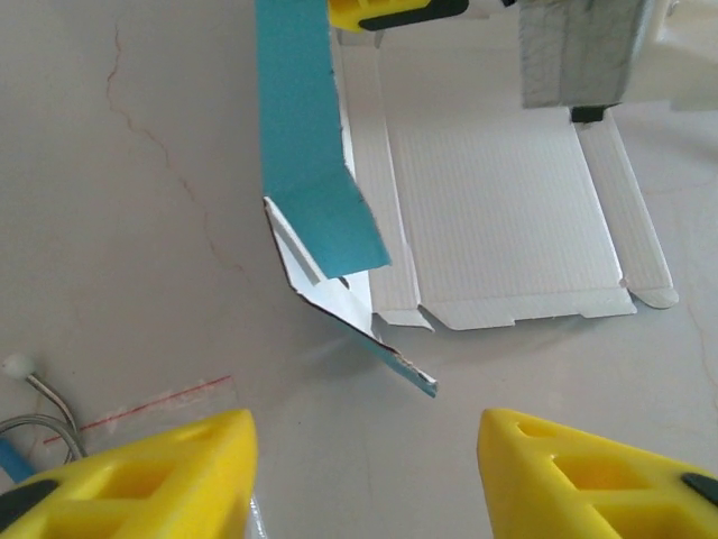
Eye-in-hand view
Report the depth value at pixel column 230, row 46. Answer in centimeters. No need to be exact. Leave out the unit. 30
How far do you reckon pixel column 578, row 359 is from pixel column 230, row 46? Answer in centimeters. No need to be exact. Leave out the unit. 30
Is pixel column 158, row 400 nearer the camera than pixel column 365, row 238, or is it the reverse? pixel column 365, row 238
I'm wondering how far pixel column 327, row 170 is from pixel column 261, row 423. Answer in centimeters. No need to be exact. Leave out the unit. 15
